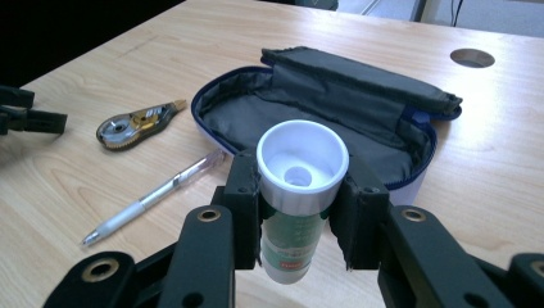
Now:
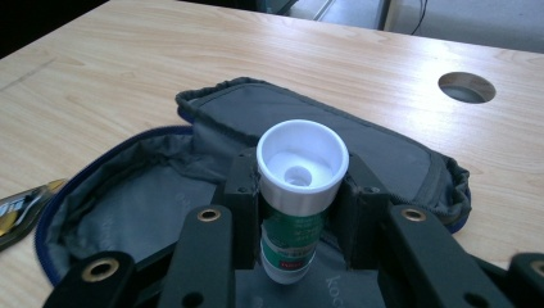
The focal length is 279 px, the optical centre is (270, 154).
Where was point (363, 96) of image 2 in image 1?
[391, 63]
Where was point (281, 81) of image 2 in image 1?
[329, 52]
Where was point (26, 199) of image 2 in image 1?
[162, 109]
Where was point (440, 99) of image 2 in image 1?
[450, 65]
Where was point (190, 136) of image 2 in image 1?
[270, 75]
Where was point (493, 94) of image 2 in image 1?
[493, 62]
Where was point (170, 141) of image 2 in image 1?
[256, 77]
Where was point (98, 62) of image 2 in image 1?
[189, 38]
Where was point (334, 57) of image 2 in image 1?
[370, 38]
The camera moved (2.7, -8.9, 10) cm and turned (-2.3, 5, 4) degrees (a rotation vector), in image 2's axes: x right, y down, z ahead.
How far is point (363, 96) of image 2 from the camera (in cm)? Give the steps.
Match in image 1: (391, 63)
Lens distortion: small
With the camera's turn undone = (391, 63) rotated by (2.3, -5, -4) degrees = (358, 46)
Parallax in y = 46 − 96 = -50 px
Pixels from centre = 46 − 154 = -108 px
Depth = (focal length × move down − pixels from centre × move ahead) / parallax = (279 × (-8.9) − (-108) × 10) / (-50) = (-2483.1 − (-1080)) / (-50) = -1403.1 / (-50) = 28.1 cm
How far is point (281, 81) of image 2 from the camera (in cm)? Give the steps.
Match in image 1: (329, 52)
Lens distortion: small
With the camera's turn undone = (329, 52) rotated by (2.3, -5, -4) degrees = (297, 38)
Parallax in y = 38 − 81 = -43 px
Pixels from centre = 38 − 154 = -116 px
Depth = (focal length × move down − pixels from centre × move ahead) / parallax = (279 × (-8.9) − (-116) × 10) / (-43) = (-2483.1 − (-1160)) / (-43) = -1323.1 / (-43) = 30.8 cm
